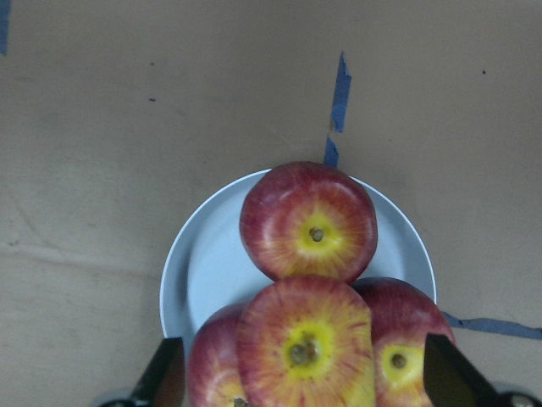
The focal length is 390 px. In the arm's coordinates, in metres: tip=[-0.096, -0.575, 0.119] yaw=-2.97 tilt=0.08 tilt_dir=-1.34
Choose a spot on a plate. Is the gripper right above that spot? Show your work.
Plate: at (209, 273)
Where the gripper would land: (301, 342)
Error right in the image ≈ -0.057 m
Error up in the image ≈ 0.010 m
Image right, in the arm's axes = (cos(yaw), sin(yaw)) = (cos(-2.97), sin(-2.97)) = (-0.985, -0.171)
Image up, in the arm's axes = (-sin(yaw), cos(yaw)) = (0.171, -0.985)
Move = error right × image right + error up × image up = -0.057 × (-0.985, -0.171) + 0.010 × (0.171, -0.985) = (0.058, 0.000) m
Target = tip + move = (-0.096, -0.575) + (0.058, 0.000) = (-0.038, -0.575) m
Distance to move = √(0.058² + 0.000²) = 0.058 m
Lined up (within 0.02 m)? 0.058 ≥ 0.02, so no
